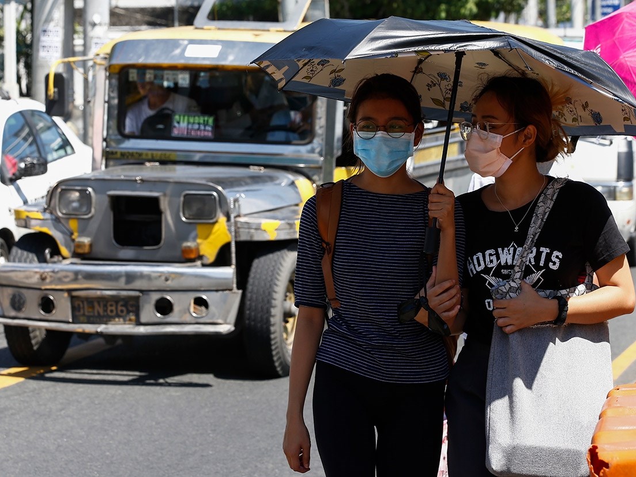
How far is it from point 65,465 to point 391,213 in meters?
4.39

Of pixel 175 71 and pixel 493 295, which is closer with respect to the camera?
pixel 493 295

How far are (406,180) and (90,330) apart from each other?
636 centimetres

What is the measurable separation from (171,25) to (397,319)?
64281mm

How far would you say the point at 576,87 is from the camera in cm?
543

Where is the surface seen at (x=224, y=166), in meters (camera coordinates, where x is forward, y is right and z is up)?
(13.55, -0.67, 0.52)

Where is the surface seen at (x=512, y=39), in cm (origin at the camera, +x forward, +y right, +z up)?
(463, 48, 49)

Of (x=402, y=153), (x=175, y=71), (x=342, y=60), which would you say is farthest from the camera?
(x=175, y=71)

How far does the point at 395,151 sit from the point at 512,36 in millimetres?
737

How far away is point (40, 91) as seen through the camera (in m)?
28.0

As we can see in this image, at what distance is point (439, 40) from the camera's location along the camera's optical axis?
15.2ft

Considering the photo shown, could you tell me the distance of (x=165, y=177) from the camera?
481 inches

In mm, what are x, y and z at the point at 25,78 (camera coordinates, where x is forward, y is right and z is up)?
(64643, -9979, 5461)

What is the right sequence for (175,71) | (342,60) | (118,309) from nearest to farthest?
1. (342,60)
2. (118,309)
3. (175,71)

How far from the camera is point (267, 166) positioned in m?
13.6

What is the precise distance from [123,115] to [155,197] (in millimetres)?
2212

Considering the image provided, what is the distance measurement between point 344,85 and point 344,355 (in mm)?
1238

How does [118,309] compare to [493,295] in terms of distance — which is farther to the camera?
[118,309]

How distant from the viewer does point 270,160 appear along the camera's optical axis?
1348 cm

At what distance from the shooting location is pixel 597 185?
65.8 feet

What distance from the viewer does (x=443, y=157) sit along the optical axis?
5370 mm

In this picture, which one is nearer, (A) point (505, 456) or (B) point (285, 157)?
(A) point (505, 456)

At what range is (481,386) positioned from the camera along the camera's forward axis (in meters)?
5.06
